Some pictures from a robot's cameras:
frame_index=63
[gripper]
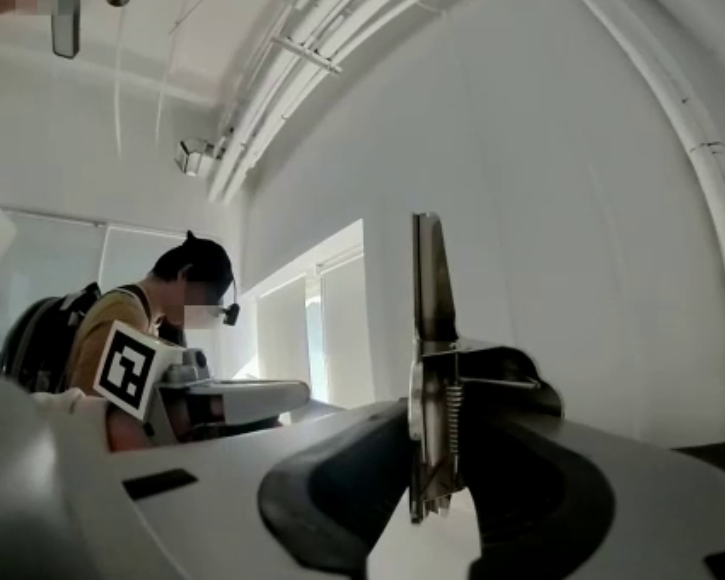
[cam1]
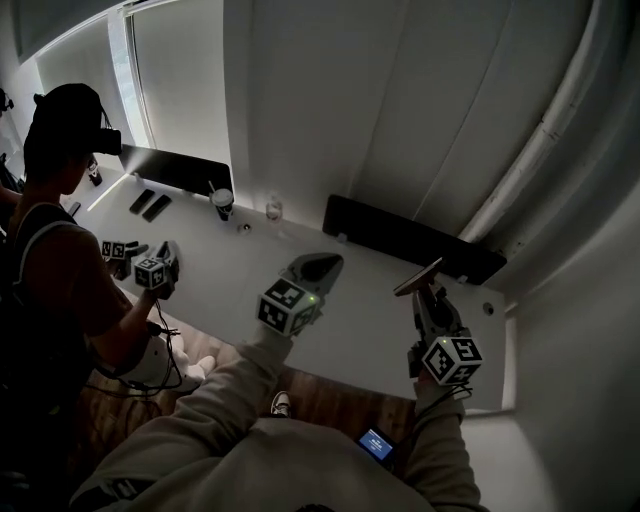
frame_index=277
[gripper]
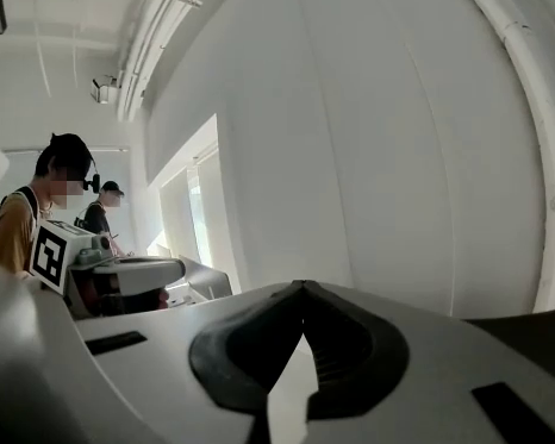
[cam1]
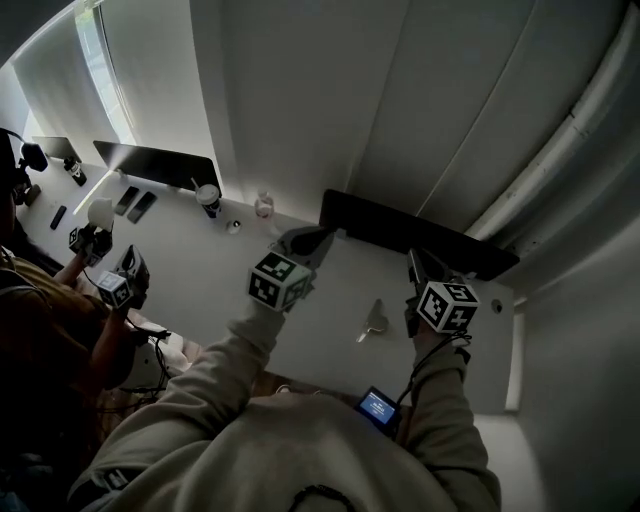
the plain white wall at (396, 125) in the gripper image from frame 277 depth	32.4 cm.
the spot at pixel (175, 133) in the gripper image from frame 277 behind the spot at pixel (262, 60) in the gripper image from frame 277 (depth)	59.0 cm.
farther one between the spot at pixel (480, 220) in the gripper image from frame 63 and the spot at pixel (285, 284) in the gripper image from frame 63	The spot at pixel (285, 284) in the gripper image from frame 63.
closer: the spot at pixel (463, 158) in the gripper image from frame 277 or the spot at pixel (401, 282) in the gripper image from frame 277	The spot at pixel (463, 158) in the gripper image from frame 277.
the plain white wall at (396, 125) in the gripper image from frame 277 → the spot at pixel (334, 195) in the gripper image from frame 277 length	24.2 cm.
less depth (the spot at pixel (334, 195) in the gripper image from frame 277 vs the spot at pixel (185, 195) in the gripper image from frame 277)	The spot at pixel (334, 195) in the gripper image from frame 277.
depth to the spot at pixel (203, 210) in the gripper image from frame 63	210.9 cm.
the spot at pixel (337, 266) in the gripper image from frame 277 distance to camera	50.8 cm.
